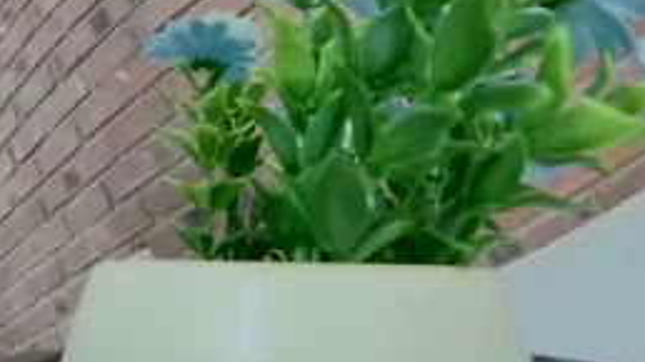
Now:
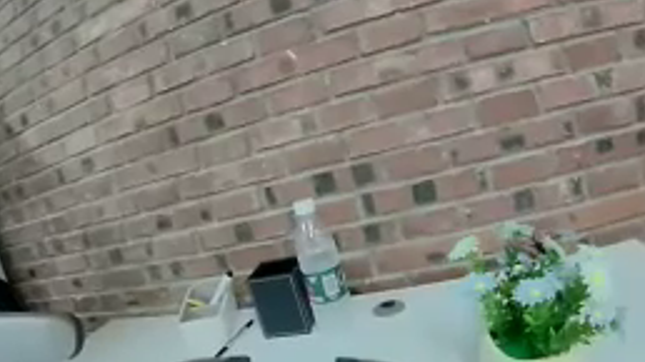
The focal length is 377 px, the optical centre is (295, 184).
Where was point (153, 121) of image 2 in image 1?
[22, 194]
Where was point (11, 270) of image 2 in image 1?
out of view
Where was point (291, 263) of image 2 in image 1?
hidden
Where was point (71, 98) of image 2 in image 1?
out of view
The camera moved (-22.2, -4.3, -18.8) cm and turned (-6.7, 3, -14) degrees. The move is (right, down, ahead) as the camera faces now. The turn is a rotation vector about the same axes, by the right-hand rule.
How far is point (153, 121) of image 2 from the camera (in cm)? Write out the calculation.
In image 1: (22, 194)
Lens distortion: too large to triangulate
Depth by eye ≈ 77.5 cm
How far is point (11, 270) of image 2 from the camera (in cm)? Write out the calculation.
In image 1: out of view, so can't triangulate
Depth by eye ≈ 102.3 cm
